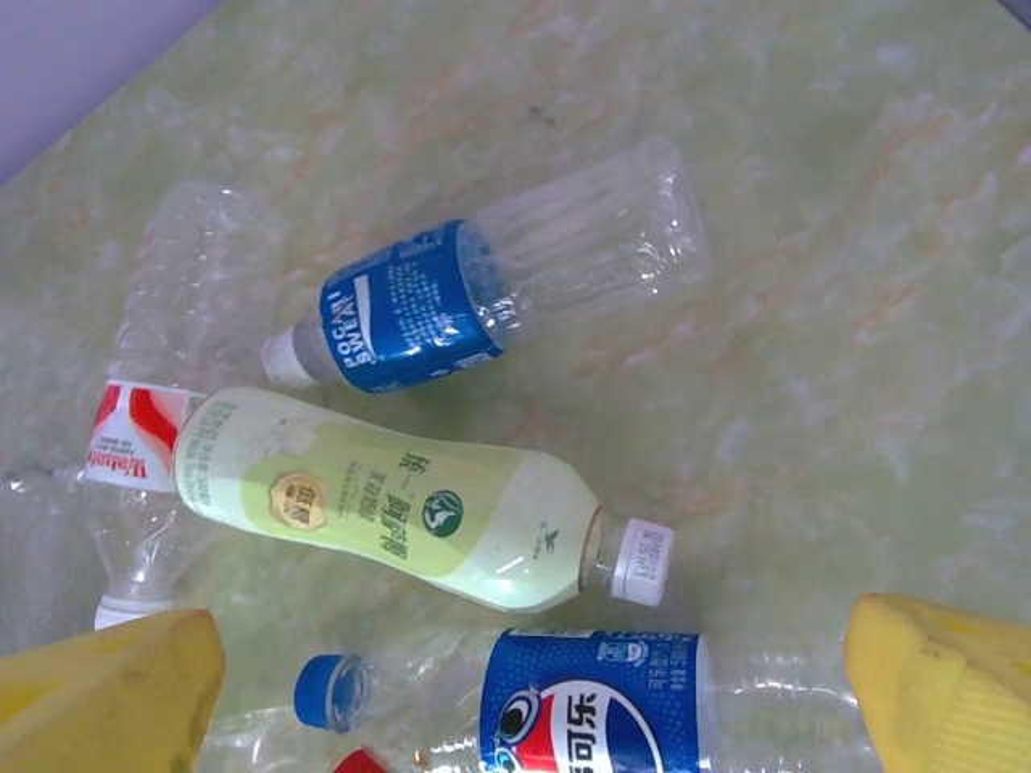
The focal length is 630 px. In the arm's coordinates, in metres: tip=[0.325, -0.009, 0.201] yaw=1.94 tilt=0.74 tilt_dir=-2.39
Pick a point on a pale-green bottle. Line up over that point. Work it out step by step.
Pale-green bottle: pixel (389, 508)
Where the gripper would land: (660, 576)
Gap right in the picture ≈ -0.100 m
Gap up in the picture ≈ 0.027 m
Picture right, in the arm's axes = (cos(yaw), sin(yaw)) = (cos(1.94), sin(1.94)) = (-0.361, 0.933)
Picture up, in the arm's axes = (-sin(yaw), cos(yaw)) = (-0.933, -0.361)
Move = gap right * picture right + gap up * picture up = -0.100 * (-0.361, 0.933) + 0.027 * (-0.933, -0.361) = (0.011, -0.103) m
Goal = tip + move = (0.325, -0.009) + (0.011, -0.103) = (0.336, -0.112) m
Distance to move = sqrt(0.011^2 + (-0.103)^2) = 0.104 m
Lined up before moving (within 0.02 m)? 0.104 >= 0.02, so no
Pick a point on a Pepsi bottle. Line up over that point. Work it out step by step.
Pepsi bottle: pixel (596, 701)
Where the gripper would land: (660, 576)
Gap right in the picture ≈ -0.023 m
Gap up in the picture ≈ -0.040 m
Picture right, in the arm's axes = (cos(yaw), sin(yaw)) = (cos(1.94), sin(1.94)) = (-0.361, 0.933)
Picture up, in the arm's axes = (-sin(yaw), cos(yaw)) = (-0.933, -0.361)
Move = gap right * picture right + gap up * picture up = -0.023 * (-0.361, 0.933) + (-0.040) * (-0.933, -0.361) = (0.046, -0.007) m
Goal = tip + move = (0.325, -0.009) + (0.046, -0.007) = (0.371, -0.016) m
Distance to move = sqrt(0.046^2 + (-0.007)^2) = 0.047 m
Lined up before moving (within 0.02 m)? 0.047 >= 0.02, so no
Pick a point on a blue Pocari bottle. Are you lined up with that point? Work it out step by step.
Blue Pocari bottle: pixel (421, 314)
Where the gripper would land: (660, 576)
Gap right in the picture ≈ -0.086 m
Gap up in the picture ≈ 0.104 m
Picture right, in the arm's axes = (cos(yaw), sin(yaw)) = (cos(1.94), sin(1.94)) = (-0.361, 0.933)
Picture up, in the arm's axes = (-sin(yaw), cos(yaw)) = (-0.933, -0.361)
Move = gap right * picture right + gap up * picture up = -0.086 * (-0.361, 0.933) + 0.104 * (-0.933, -0.361) = (-0.066, -0.118) m
Goal = tip + move = (0.325, -0.009) + (-0.066, -0.118) = (0.259, -0.127) m
Distance to move = sqrt((-0.066)^2 + (-0.118)^2) = 0.135 m
Lined up (within 0.02 m)? 0.135 >= 0.02, so no
